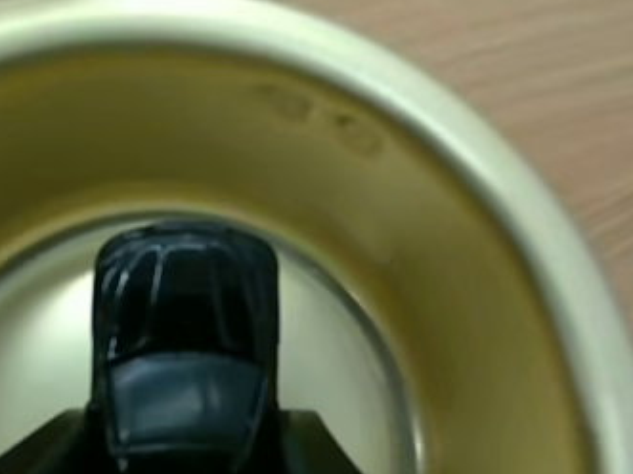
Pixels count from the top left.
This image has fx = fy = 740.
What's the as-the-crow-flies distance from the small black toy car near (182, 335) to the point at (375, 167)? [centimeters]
The distance is about 5.8 centimeters.
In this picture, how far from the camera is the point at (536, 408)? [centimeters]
Close to 13.3 centimeters.
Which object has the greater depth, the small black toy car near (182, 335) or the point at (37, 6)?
The farther one is the point at (37, 6).
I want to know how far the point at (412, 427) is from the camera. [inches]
Looks like 7.1 inches.
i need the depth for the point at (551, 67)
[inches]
8.6 inches.
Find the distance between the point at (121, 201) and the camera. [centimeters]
About 17.9 centimeters from the camera.
